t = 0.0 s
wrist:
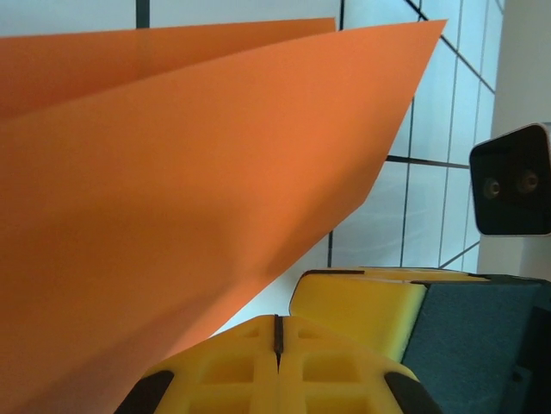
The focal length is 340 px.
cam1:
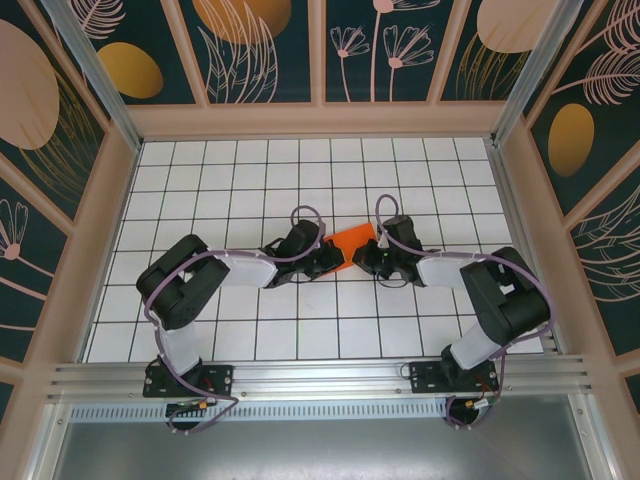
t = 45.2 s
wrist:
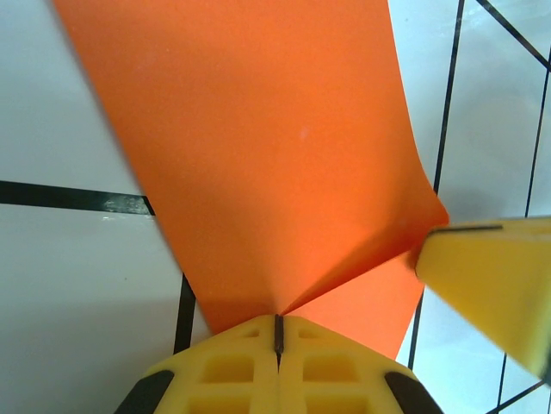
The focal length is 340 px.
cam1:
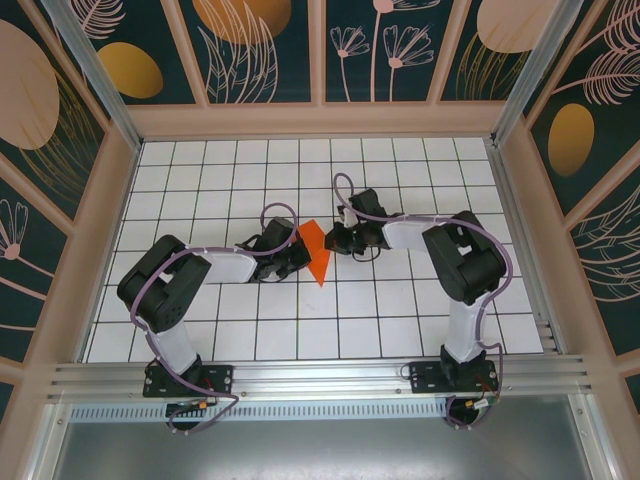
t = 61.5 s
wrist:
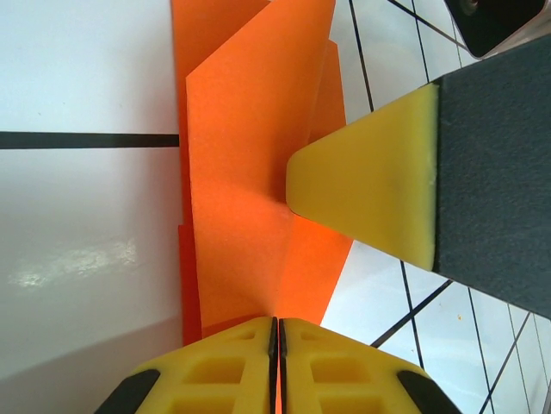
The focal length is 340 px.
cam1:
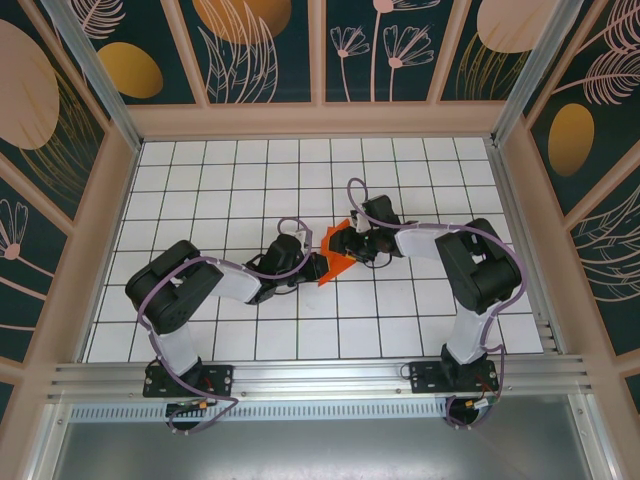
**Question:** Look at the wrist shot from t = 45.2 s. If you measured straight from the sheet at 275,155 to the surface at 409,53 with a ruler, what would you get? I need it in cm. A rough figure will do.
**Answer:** 7 centimeters

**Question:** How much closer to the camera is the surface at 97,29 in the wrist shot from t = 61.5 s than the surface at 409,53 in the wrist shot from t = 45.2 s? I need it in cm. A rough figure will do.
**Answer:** 3 centimeters

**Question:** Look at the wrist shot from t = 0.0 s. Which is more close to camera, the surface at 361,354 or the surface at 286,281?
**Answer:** the surface at 361,354

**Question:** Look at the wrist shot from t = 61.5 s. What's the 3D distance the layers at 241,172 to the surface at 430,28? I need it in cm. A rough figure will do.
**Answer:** 27 centimeters

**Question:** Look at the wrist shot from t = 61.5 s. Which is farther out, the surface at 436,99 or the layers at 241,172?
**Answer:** the layers at 241,172

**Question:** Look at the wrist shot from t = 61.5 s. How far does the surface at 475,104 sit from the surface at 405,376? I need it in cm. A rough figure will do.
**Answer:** 5 centimeters

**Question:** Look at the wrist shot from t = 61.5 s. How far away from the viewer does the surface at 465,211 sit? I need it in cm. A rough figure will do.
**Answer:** 6 centimeters

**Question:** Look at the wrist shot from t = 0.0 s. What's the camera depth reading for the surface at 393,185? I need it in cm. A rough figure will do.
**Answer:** 23 centimeters

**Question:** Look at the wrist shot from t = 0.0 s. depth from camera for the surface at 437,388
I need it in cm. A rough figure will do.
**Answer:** 9 centimeters

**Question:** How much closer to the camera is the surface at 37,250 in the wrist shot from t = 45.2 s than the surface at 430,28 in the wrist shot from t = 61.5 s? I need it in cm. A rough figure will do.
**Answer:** 22 centimeters

